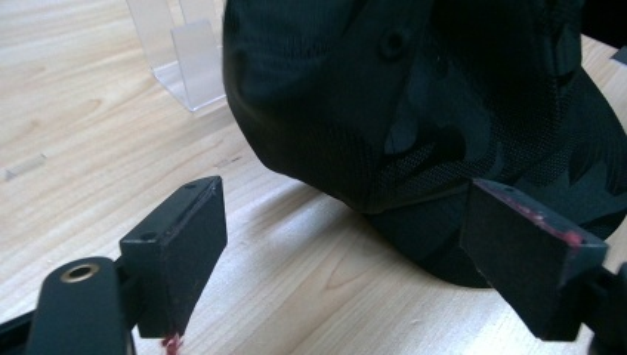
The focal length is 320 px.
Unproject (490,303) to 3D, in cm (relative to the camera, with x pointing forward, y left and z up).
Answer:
(18.3, -10.1, -7.3)

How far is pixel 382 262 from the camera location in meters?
0.191

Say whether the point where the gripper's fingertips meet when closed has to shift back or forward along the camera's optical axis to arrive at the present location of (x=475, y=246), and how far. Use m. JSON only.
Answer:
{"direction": "back", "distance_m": 0.028}

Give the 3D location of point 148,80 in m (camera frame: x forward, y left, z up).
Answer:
(0.267, 0.138, 0.081)

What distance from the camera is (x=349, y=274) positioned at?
0.185m

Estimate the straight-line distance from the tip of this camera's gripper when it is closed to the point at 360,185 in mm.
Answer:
36

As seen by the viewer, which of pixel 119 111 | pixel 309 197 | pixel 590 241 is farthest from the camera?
pixel 119 111

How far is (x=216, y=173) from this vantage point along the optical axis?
0.712 feet

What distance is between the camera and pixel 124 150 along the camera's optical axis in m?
0.220

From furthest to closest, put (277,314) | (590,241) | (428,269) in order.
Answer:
(428,269), (277,314), (590,241)

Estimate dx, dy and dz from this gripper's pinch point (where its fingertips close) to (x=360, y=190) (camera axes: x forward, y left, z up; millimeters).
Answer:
(36, -12, 2)

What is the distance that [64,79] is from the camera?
257mm

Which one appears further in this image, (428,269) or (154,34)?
(154,34)

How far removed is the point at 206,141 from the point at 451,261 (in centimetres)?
18.1

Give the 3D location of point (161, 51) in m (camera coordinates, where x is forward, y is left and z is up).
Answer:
(0.266, 0.126, 0.106)

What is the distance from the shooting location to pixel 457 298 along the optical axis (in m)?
0.183

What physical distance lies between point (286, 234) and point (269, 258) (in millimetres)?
18

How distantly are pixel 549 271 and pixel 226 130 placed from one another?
217 millimetres

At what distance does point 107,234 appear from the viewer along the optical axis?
183 millimetres

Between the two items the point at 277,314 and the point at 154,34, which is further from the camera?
the point at 154,34

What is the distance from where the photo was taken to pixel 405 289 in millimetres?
183

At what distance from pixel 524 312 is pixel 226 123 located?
221 mm

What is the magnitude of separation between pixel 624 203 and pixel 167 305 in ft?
0.874

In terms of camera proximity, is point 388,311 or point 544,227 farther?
point 388,311

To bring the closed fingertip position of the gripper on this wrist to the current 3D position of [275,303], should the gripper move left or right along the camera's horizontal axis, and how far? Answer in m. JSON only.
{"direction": "left", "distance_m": 0.030}

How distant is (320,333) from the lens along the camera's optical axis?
6.48 inches

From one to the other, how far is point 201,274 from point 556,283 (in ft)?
0.251
